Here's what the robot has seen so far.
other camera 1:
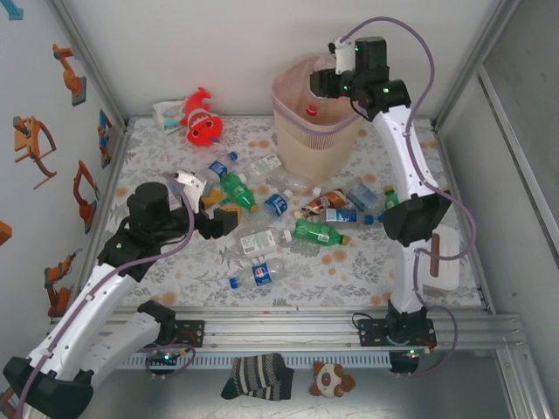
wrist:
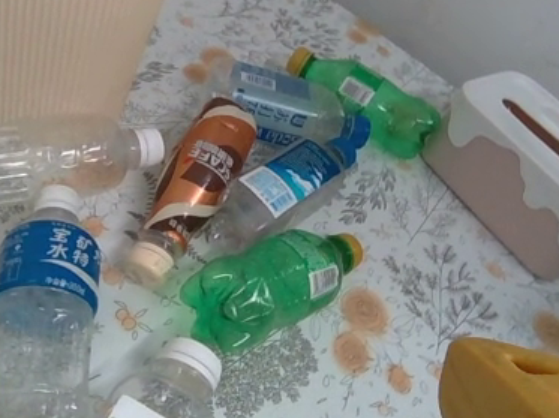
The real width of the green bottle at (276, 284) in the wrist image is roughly 6 centimeters.
